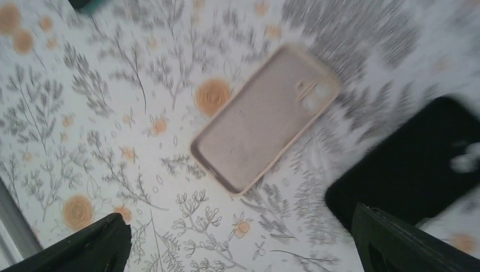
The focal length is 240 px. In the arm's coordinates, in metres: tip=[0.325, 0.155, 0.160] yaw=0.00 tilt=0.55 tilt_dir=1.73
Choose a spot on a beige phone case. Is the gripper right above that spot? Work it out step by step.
Beige phone case: pixel (288, 92)
Where the gripper would land: (262, 187)
Offset right in the image ≈ 0.028 m
Offset up in the image ≈ 0.095 m
Image right, in the arm's axes = (cos(yaw), sin(yaw)) = (cos(0.00), sin(0.00)) = (1.000, 0.000)
Image up, in the arm's axes = (-sin(yaw), cos(yaw)) = (0.000, 1.000)
Move = offset right · image right + offset up · image up = 0.028 · (1.000, 0.000) + 0.095 · (0.000, 1.000) = (0.028, 0.095) m
Target = tip + move = (0.325, 0.155) + (0.028, 0.095) = (0.353, 0.250) m
Distance to move = √(0.028² + 0.095²) = 0.099 m
Lined up (within 0.02 m)? 0.099 ≥ 0.02, so no
